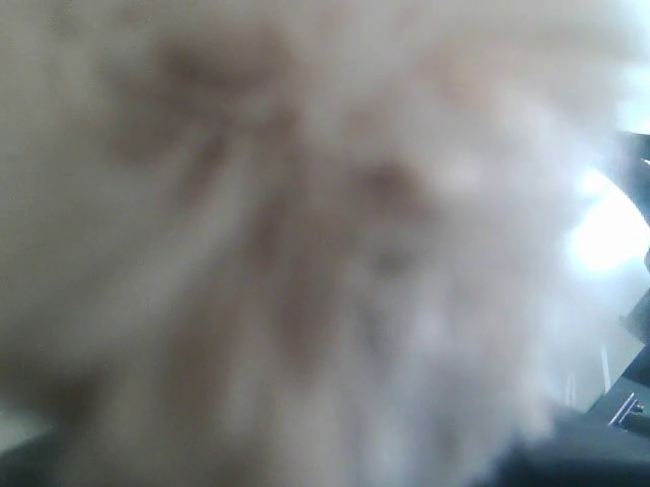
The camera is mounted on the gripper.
Input: Estimate the distance between the camera and the spot at pixel (52, 121). I need it in m. A rough figure will do.
Output: I'd say 0.23 metres.
Input: How far back from the lens is the spot at pixel (72, 32)? I need it in m. A rough figure will do.
Output: About 0.24 metres.
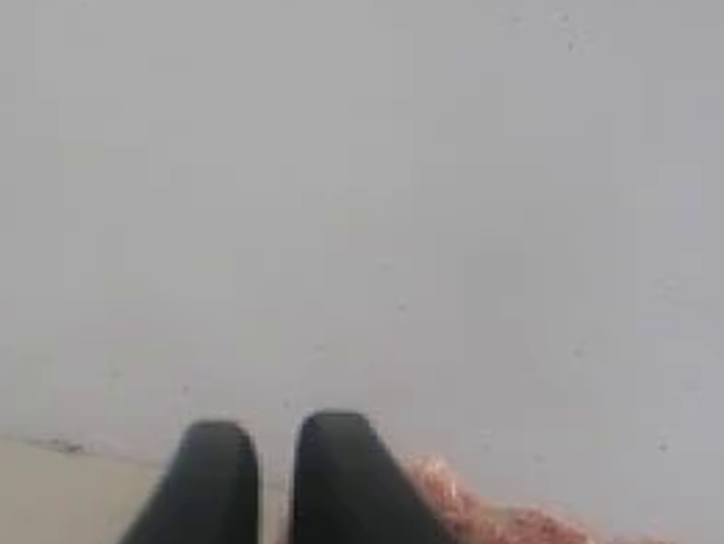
Input: Estimate the distance between the camera and the spot at pixel (417, 18). I need it in m. A rough figure will do.
Output: I'd say 0.64 metres.
Input: How far back from the lens is the spot at pixel (484, 495)? I need it in m. A rough figure will do.
Output: About 0.77 metres.
